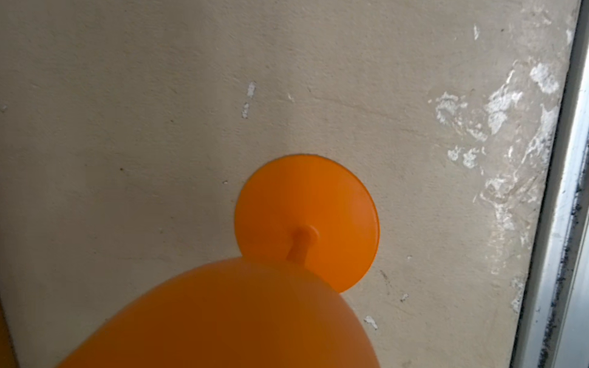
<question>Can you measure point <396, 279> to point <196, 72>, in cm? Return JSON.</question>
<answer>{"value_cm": 13.6}</answer>
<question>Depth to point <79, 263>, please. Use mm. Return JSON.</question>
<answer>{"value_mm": 247}</answer>
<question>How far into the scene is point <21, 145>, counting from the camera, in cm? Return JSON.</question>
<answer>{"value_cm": 23.3}</answer>
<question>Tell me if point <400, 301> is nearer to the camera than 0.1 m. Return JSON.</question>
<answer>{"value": false}</answer>
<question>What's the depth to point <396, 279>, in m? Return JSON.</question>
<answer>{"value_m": 0.212}</answer>
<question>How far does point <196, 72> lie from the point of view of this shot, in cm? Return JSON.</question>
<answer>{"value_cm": 20.3}</answer>
